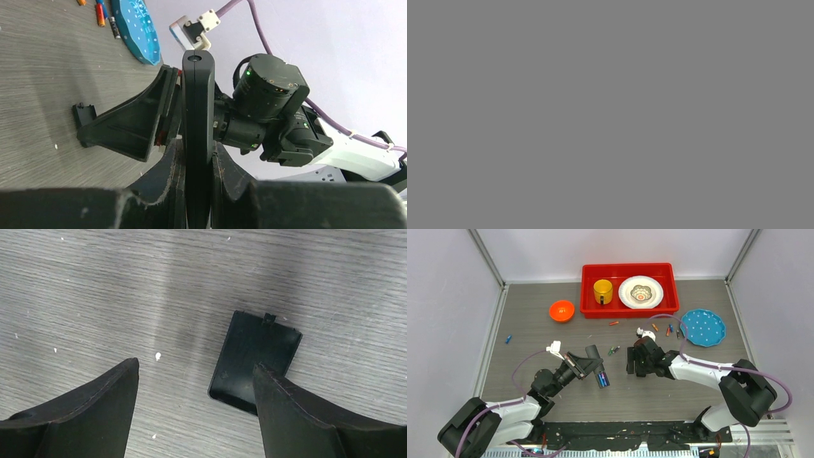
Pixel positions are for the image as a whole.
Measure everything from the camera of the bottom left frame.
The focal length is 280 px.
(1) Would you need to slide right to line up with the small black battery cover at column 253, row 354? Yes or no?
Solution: yes
